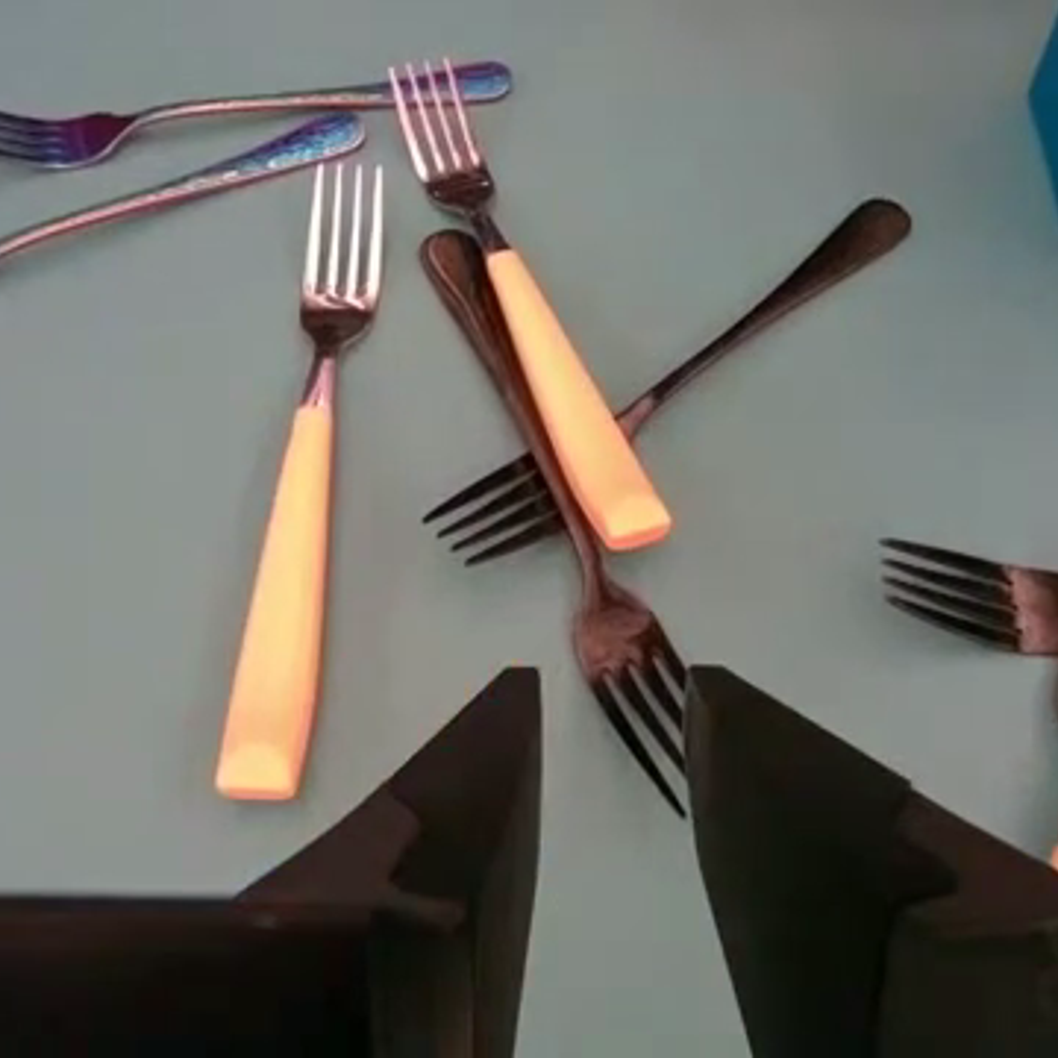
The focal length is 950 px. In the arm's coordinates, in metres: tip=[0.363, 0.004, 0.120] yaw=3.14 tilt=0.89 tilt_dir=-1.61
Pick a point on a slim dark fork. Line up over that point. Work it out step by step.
Slim dark fork: at (501, 509)
Going straight down, the gripper lands at: (540, 903)
Offset right in the image ≈ -0.010 m
Offset up in the image ≈ 0.103 m
Image right, in the arm's axes = (cos(yaw), sin(yaw)) = (cos(3.14), sin(3.14)) = (-1.000, 0.002)
Image up, in the arm's axes = (-sin(yaw), cos(yaw)) = (-0.002, -1.000)
Move = offset right × image right + offset up × image up = -0.010 × (-1.000, 0.002) + 0.103 × (-0.002, -1.000) = (0.010, -0.103) m
Goal = tip + move = (0.363, 0.004) + (0.010, -0.103) = (0.373, -0.099) m
Length of the move = √(0.010² + (-0.103)²) = 0.103 m
Lined up to begin with (within 0.02 m)? 0.103 ≥ 0.02, so no
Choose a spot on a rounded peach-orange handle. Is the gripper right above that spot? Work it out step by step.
Rounded peach-orange handle: at (606, 474)
Going straight down, the gripper lands at: (540, 903)
Offset right in the image ≈ 0.018 m
Offset up in the image ≈ 0.105 m
Image right, in the arm's axes = (cos(yaw), sin(yaw)) = (cos(3.14), sin(3.14)) = (-1.000, 0.002)
Image up, in the arm's axes = (-sin(yaw), cos(yaw)) = (-0.002, -1.000)
Move = offset right × image right + offset up × image up = 0.018 × (-1.000, 0.002) + 0.105 × (-0.002, -1.000) = (-0.018, -0.105) m
Goal = tip + move = (0.363, 0.004) + (-0.018, -0.105) = (0.345, -0.101) m
Length of the move = √((-0.018)² + (-0.105)²) = 0.107 m
Lined up (within 0.02 m)? 0.107 ≥ 0.02, so no
